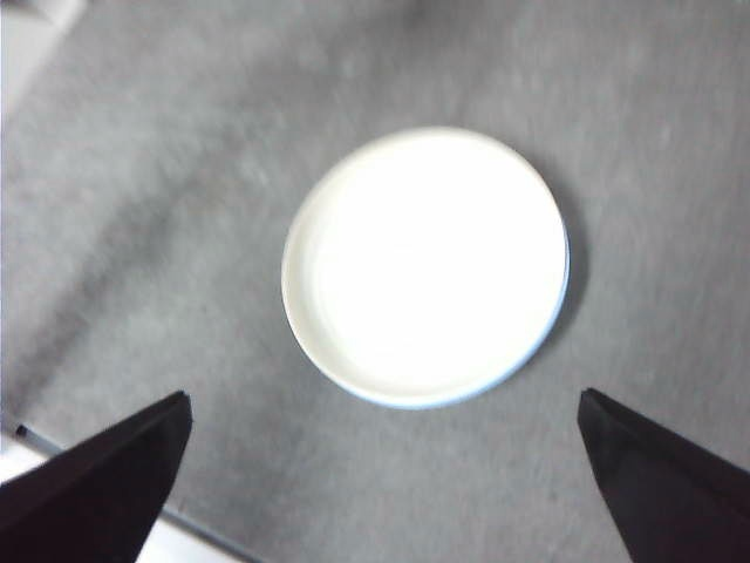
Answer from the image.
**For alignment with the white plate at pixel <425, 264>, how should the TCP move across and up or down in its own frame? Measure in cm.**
right by 3.1 cm, then down by 5.9 cm

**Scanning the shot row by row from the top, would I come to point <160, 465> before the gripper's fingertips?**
no

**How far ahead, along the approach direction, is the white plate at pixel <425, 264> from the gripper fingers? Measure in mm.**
266 mm

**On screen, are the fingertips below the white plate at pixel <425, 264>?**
yes

